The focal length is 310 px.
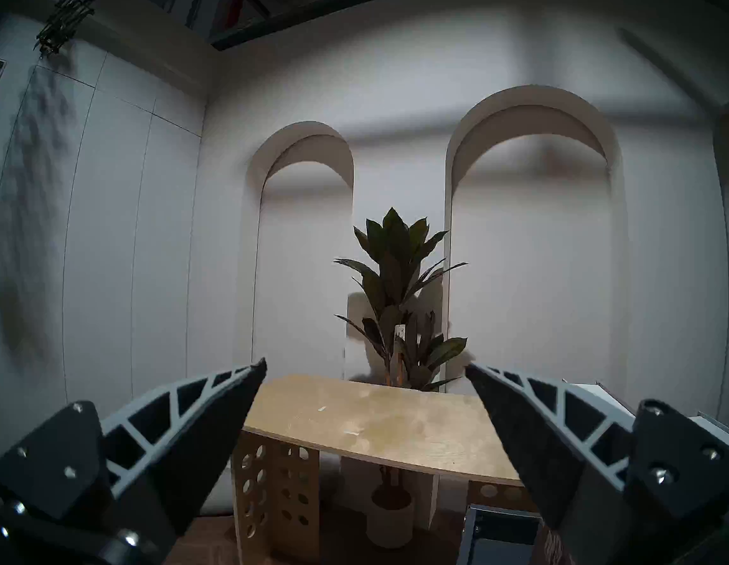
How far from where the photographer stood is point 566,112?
1400 mm

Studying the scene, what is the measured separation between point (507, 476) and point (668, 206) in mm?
1307

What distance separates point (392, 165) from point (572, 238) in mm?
967

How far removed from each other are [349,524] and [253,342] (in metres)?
1.25

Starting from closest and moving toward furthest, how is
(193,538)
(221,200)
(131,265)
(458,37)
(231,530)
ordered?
(193,538), (231,530), (458,37), (131,265), (221,200)

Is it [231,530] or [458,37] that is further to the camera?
[458,37]

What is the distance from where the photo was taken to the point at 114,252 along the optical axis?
5.137 feet

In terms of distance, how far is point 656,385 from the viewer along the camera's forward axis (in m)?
1.06

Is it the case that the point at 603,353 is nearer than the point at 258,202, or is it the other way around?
the point at 603,353

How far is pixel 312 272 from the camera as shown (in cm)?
193.7

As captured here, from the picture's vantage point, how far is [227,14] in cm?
265.8

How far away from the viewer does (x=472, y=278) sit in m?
1.58

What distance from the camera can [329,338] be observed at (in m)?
1.86

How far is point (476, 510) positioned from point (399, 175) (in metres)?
1.45

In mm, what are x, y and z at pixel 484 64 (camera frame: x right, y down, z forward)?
(606, -1106, 1407)

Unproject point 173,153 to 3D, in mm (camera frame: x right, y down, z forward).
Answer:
(-1249, -838, 1878)

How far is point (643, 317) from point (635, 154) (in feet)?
2.34

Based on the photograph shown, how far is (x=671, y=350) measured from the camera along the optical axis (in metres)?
1.04

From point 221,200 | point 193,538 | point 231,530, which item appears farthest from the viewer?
point 221,200

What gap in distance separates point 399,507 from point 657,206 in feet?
5.74

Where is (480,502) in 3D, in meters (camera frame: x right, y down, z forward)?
(0.392, 0.755, 0.955)

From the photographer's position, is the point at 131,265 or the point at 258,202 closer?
the point at 131,265

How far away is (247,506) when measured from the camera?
3.535 feet
